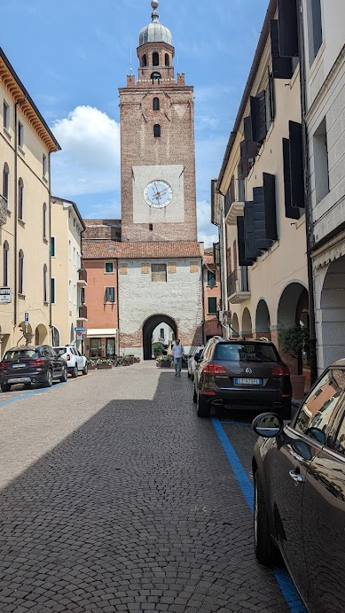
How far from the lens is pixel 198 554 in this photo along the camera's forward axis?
14.7ft

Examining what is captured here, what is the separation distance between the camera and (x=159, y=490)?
6.41 m

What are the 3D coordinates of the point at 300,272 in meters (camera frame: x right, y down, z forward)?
(2.95, -0.79, 14.44)

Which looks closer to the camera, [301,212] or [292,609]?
[292,609]

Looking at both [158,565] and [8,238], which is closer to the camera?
[158,565]

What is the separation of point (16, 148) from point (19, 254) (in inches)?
198

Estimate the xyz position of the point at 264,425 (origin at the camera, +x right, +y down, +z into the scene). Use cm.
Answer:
(58, 74, 394)

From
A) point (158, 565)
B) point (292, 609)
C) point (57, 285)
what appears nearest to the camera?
point (292, 609)

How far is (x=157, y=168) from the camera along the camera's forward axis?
5725 cm

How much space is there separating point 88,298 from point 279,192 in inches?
1572

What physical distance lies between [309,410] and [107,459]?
5.06 m

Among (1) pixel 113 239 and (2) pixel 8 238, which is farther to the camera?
(1) pixel 113 239

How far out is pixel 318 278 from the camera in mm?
12574

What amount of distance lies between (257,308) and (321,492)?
790 inches

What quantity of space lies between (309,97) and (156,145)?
46.0 meters

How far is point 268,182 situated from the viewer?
17.4m

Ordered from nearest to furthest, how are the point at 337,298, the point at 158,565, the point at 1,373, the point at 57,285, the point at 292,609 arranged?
the point at 292,609
the point at 158,565
the point at 337,298
the point at 1,373
the point at 57,285

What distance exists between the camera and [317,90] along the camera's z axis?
491 inches

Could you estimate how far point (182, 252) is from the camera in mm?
56023

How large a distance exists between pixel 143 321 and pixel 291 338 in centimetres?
4094

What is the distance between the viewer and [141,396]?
18.0m

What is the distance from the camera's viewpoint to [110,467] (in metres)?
7.60

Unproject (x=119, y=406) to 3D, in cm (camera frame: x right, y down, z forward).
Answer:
(-128, 239, 1508)
